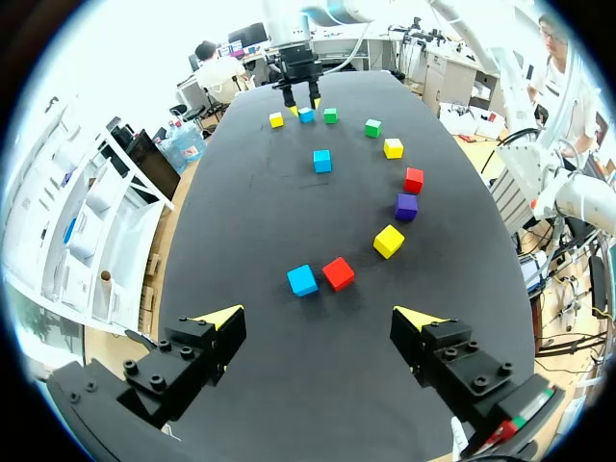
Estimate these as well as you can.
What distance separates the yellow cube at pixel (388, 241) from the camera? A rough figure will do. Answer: roughly 10 inches
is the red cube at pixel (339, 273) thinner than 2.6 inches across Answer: yes
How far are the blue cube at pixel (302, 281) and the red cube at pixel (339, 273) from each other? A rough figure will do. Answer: roughly 2 inches
